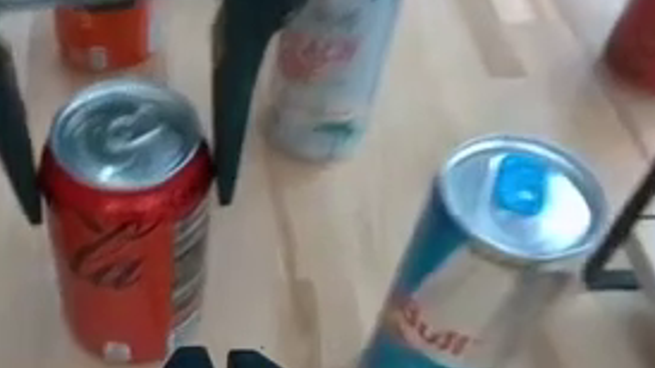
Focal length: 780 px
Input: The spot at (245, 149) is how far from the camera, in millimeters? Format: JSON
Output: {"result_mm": 444}
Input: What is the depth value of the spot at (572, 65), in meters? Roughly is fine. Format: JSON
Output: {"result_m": 0.53}
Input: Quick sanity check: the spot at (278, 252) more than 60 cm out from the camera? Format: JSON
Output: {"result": false}
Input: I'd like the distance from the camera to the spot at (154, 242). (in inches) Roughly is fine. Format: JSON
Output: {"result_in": 11}
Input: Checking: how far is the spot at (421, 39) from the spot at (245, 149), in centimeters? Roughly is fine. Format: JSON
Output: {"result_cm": 15}
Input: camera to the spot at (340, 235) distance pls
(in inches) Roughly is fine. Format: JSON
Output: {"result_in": 16}
